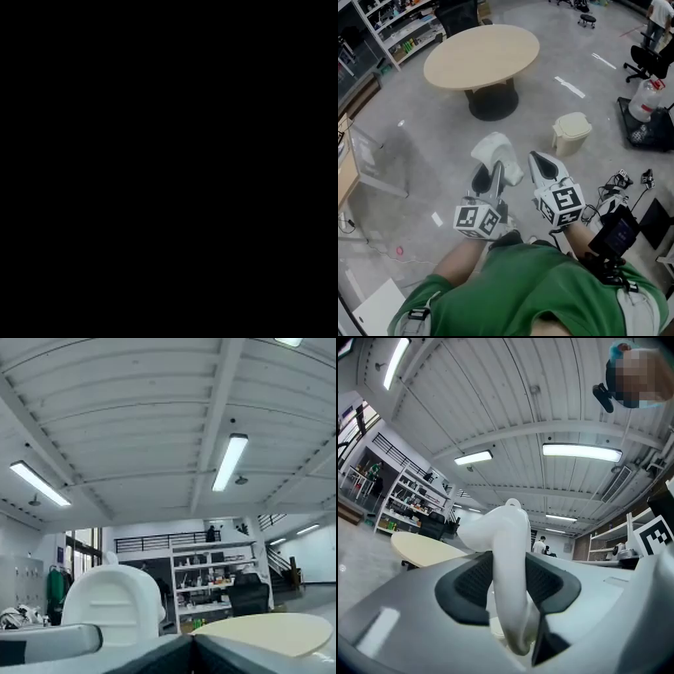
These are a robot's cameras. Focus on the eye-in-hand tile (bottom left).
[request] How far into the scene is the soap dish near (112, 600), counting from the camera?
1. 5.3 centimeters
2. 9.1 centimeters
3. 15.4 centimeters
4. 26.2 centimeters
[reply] 3
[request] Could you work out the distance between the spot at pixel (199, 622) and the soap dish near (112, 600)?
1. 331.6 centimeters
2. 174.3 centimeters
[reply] 1
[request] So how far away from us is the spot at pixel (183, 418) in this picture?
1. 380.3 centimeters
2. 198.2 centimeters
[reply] 2
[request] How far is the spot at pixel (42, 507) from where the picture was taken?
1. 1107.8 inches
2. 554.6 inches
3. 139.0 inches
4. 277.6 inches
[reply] 3
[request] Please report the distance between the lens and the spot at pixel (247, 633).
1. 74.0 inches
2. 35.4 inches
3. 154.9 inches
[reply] 2
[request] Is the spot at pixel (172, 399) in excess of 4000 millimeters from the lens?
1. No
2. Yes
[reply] 1
